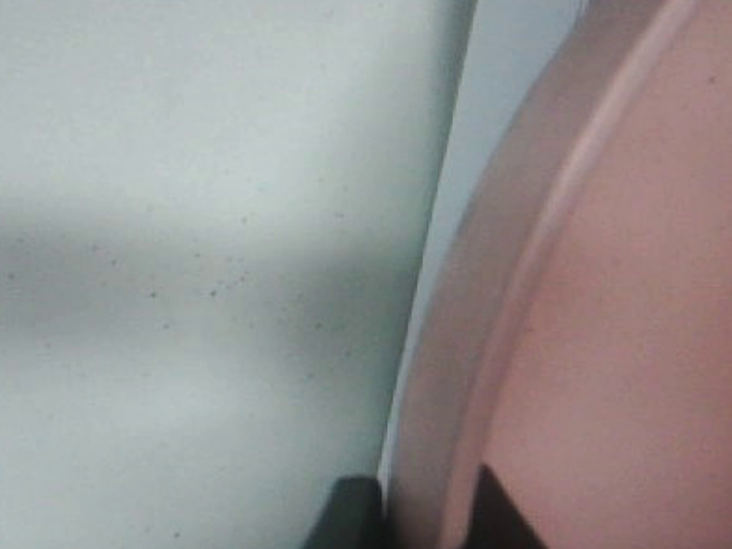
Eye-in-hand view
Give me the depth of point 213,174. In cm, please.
Roughly 16.2 cm.

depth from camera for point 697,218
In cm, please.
Roughly 13.6 cm.

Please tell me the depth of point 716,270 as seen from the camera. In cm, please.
Roughly 14.2 cm.

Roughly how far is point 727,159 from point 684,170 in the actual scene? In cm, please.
Roughly 0.8 cm.

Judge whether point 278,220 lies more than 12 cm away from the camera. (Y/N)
Y.

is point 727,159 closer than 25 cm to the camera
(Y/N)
Y.

